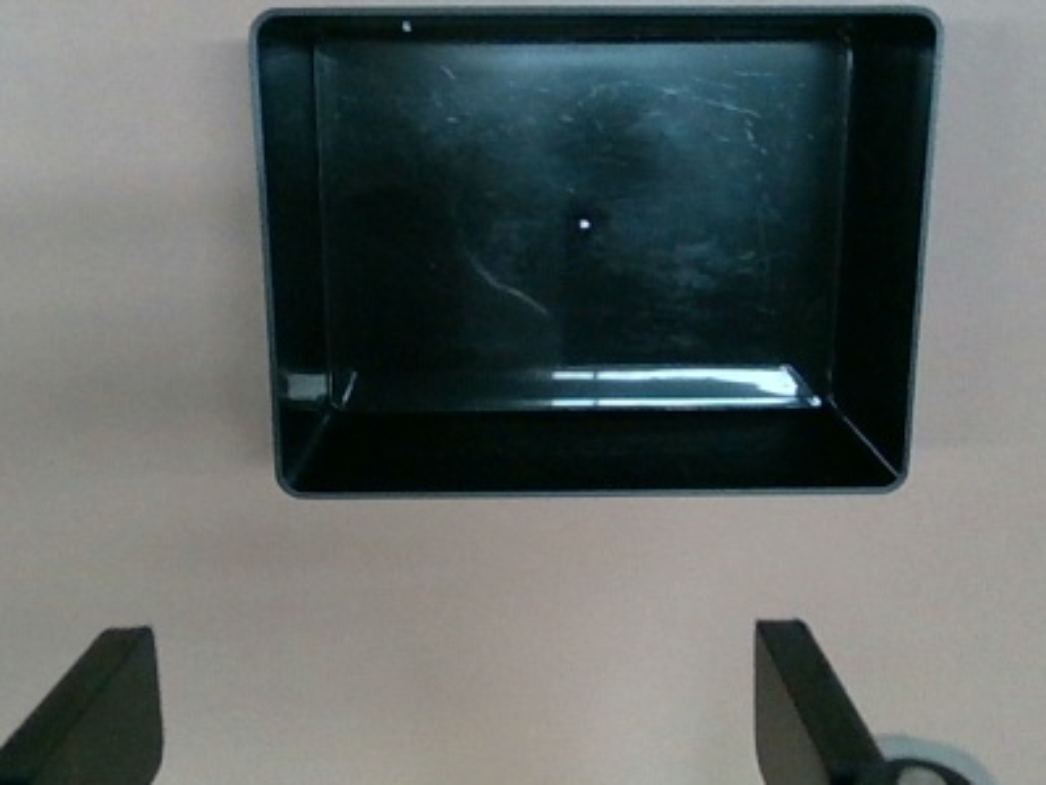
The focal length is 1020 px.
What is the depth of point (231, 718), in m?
0.655
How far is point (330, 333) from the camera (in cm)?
60.3
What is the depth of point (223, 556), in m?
0.631
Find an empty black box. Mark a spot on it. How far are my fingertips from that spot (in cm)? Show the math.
Where the fingertips would meet: at (457, 639), depth ≈ 16.4 cm
Empty black box: at (278, 268), depth ≈ 51.2 cm
Forward = object depth - fingertip depth = 51.2 - 16.4 = 34.8 cm
Right of the fingertips ≈ -11.3 cm
Down from the fingertips ≈ -6.1 cm
Straight-line distance = sqrt(forward^2 + right^2 + down^2) = sqrt(34.8^2 + (-11.3)^2 + (-6.1)^2) = 37.1 cm
